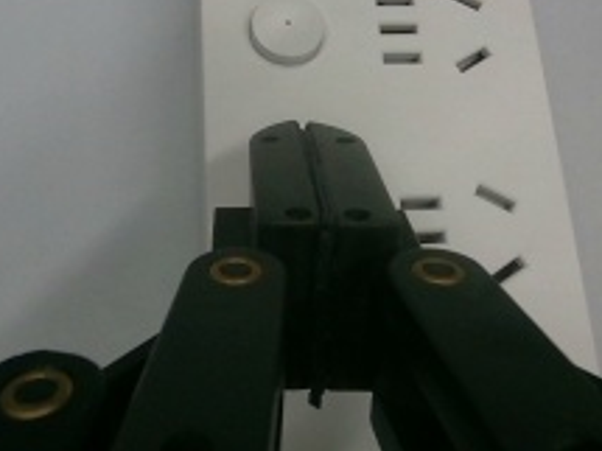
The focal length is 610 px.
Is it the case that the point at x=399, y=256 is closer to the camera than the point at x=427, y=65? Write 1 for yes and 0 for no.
1
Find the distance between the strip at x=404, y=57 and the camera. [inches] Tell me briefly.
Close to 4.8 inches.
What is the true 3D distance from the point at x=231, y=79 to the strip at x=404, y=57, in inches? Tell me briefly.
Approximately 1.4 inches.
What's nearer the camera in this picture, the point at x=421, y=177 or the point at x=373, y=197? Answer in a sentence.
That's the point at x=373, y=197.
